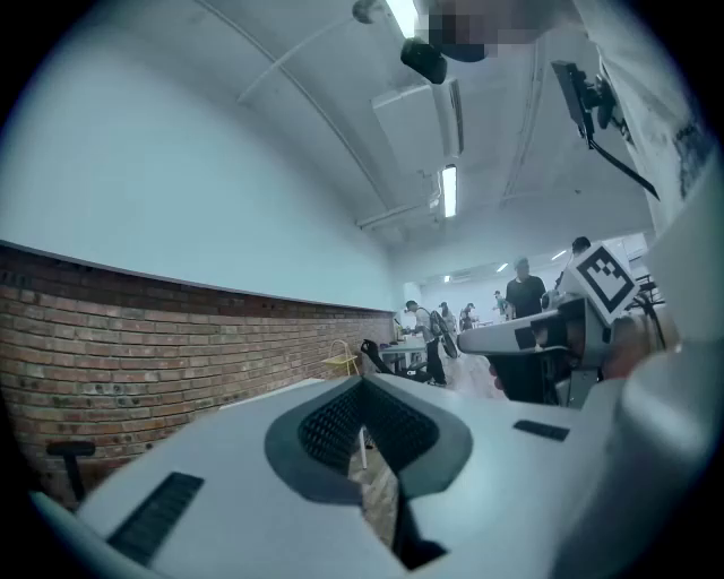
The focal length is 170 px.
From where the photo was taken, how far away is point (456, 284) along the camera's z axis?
4135 millimetres

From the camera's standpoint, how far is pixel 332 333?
182.0 centimetres

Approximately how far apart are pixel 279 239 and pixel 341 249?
93.6 cm

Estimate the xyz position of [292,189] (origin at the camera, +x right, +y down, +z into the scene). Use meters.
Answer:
(-0.647, -0.970, 1.421)

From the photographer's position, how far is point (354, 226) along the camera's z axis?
2591mm

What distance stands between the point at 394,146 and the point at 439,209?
1757mm

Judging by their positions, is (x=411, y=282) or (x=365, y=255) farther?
(x=411, y=282)

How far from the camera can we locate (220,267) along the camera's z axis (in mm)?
781

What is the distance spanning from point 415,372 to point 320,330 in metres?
1.436

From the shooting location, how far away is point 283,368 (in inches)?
46.43

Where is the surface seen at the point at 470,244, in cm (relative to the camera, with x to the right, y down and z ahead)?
(247.5, -105.5, 342.2)

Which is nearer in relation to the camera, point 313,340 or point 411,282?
point 313,340

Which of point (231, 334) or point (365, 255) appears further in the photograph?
point (365, 255)

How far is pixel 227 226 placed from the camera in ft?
2.763

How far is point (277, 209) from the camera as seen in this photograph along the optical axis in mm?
1229

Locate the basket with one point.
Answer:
[338,360]

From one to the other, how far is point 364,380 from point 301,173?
208.0cm

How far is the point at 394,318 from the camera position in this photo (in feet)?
12.928
